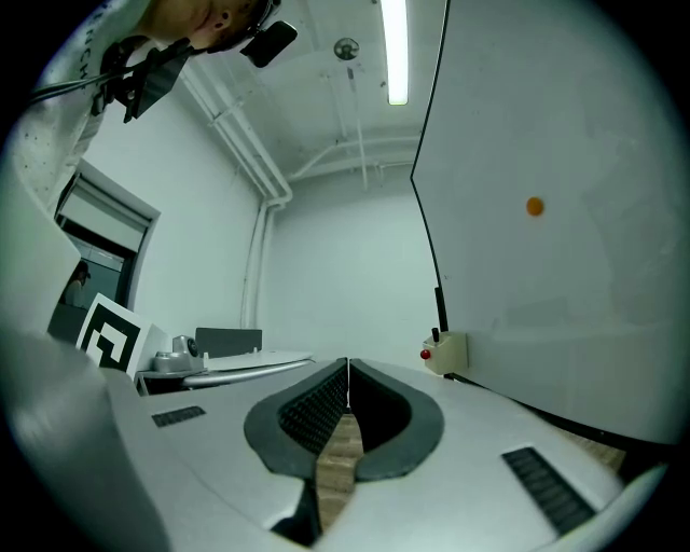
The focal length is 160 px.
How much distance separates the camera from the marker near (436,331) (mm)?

About 518 millimetres from the camera.

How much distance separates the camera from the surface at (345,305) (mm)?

About 1925 millimetres from the camera.

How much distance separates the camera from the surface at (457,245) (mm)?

About 456 millimetres from the camera.

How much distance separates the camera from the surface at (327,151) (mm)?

About 2047 millimetres from the camera.

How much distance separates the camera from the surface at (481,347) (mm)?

About 345 millimetres from the camera.

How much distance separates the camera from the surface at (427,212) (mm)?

About 645 millimetres from the camera.

